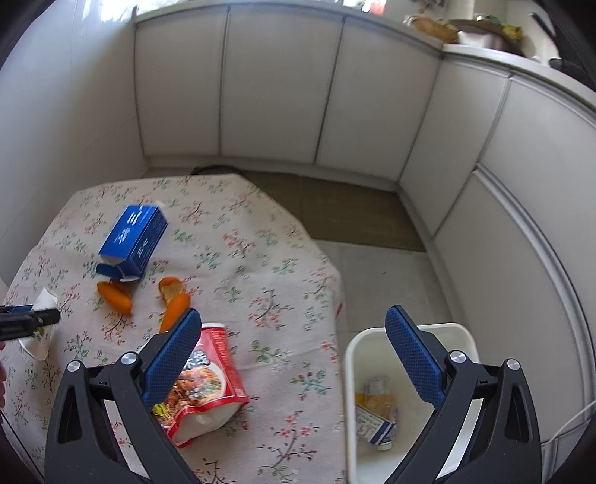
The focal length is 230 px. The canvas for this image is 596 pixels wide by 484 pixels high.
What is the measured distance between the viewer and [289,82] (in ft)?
2.185

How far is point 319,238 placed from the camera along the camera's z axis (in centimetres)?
74.4

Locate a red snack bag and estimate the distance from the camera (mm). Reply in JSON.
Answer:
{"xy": [209, 383], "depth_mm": 154}

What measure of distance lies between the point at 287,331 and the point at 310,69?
2.664ft

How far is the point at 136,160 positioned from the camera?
2.627 ft

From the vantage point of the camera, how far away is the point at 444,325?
26.6 cm

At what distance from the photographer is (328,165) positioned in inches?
36.32

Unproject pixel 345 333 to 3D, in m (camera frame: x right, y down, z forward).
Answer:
(0.128, 0.214, 0.528)

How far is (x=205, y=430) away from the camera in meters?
0.139

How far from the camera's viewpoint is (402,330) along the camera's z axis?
8.9 centimetres

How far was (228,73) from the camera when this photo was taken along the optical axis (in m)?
0.630

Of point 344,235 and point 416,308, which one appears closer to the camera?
point 416,308

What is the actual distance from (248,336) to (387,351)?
0.206 metres

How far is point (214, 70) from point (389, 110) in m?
0.675

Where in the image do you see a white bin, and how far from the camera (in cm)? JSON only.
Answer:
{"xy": [462, 335], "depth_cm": 26.4}

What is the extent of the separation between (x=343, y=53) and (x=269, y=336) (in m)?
0.862

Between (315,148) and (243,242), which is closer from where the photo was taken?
(243,242)

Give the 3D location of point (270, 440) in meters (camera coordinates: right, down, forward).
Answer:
(-0.021, 0.186, 0.161)
